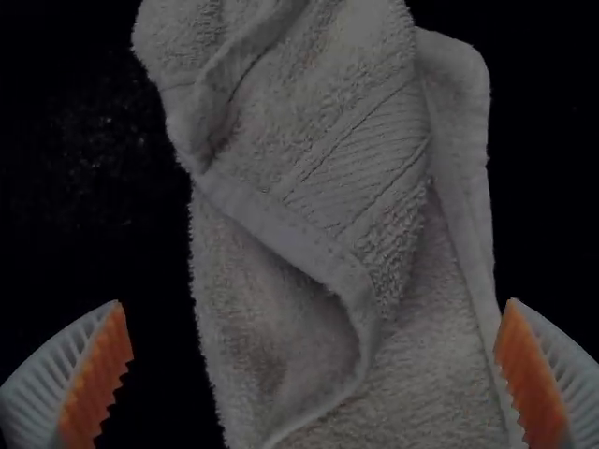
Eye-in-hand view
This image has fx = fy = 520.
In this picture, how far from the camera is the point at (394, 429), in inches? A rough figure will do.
Maybe 6 inches.
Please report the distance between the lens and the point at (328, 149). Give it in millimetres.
133 millimetres, roughly.
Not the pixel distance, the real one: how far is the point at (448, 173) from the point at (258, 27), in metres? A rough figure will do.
Straight line: 0.09 metres.
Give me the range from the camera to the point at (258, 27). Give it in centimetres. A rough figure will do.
The camera is 15 centimetres from the point at (258, 27).
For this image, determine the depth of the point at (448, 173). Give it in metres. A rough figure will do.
0.19 metres, roughly.
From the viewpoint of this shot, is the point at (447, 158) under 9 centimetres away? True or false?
false
